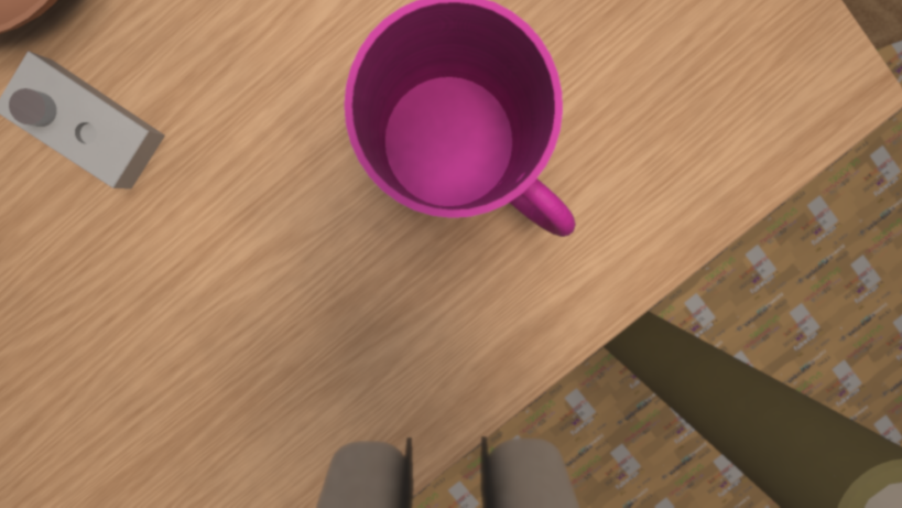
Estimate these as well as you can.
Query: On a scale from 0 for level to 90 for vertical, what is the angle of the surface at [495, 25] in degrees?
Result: 90
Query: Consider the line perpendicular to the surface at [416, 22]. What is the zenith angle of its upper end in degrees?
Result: 90
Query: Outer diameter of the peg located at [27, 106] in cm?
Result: 2
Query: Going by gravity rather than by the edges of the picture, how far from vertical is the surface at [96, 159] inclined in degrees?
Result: 90
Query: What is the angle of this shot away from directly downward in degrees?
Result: 7
